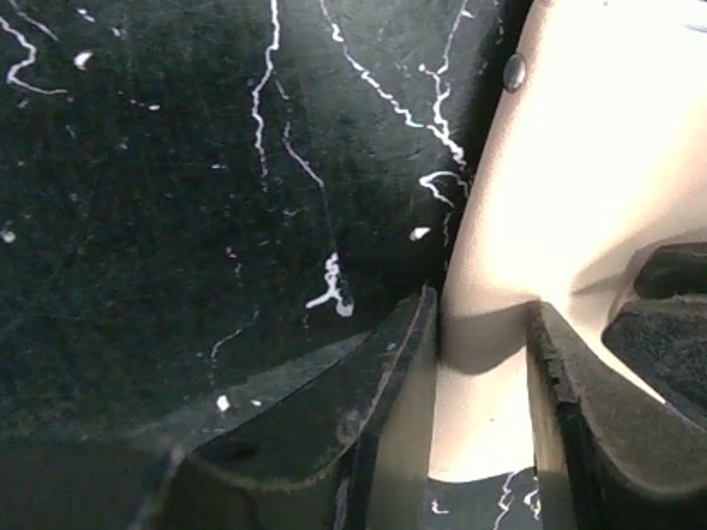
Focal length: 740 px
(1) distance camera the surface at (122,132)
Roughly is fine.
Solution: roughly 11 cm
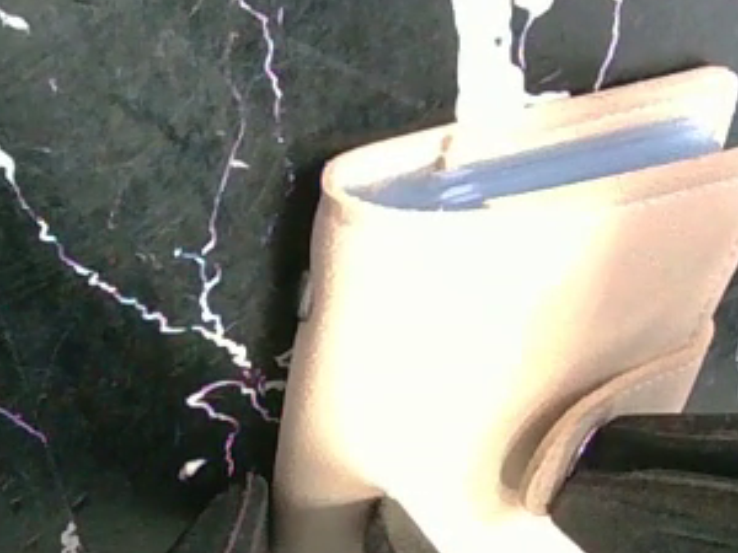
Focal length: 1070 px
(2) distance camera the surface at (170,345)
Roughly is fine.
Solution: roughly 12 cm
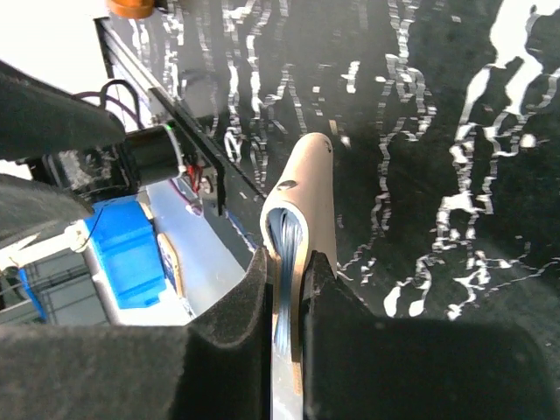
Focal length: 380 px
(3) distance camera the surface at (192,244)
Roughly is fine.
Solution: roughly 59 cm
